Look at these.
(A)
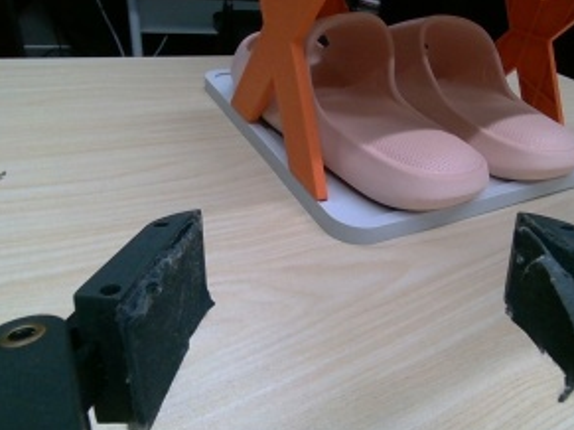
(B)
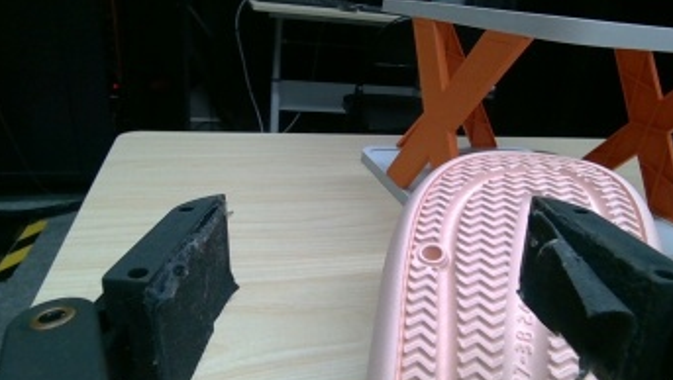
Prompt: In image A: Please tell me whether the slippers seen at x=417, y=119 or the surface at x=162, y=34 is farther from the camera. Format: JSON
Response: {"value": "surface at x=162, y=34"}

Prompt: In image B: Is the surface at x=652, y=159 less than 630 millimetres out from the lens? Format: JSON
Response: {"value": true}

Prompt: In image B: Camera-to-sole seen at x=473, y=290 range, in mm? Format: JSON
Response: {"value_mm": 156}

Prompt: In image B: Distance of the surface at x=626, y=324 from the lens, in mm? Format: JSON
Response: {"value_mm": 68}

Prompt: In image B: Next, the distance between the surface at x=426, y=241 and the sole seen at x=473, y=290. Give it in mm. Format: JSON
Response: {"value_mm": 29}

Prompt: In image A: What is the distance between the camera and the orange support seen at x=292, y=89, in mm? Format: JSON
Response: {"value_mm": 249}

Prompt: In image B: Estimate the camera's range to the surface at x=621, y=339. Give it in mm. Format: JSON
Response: {"value_mm": 69}

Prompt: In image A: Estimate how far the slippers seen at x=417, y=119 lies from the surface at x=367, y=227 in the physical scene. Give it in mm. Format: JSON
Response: {"value_mm": 105}

